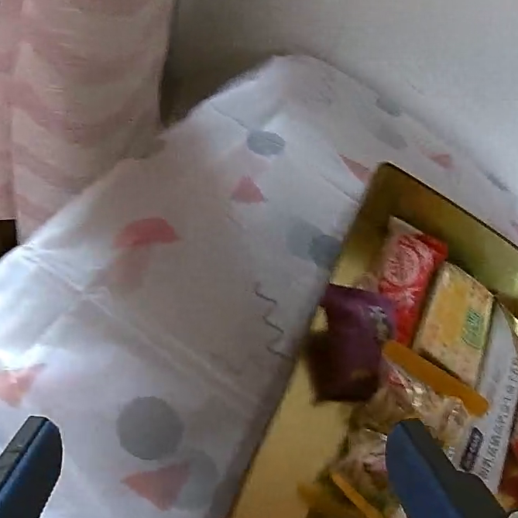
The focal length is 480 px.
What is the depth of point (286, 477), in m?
0.224
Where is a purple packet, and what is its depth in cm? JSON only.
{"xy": [344, 357], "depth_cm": 24.8}
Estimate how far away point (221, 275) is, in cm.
28.0
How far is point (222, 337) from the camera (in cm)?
26.0
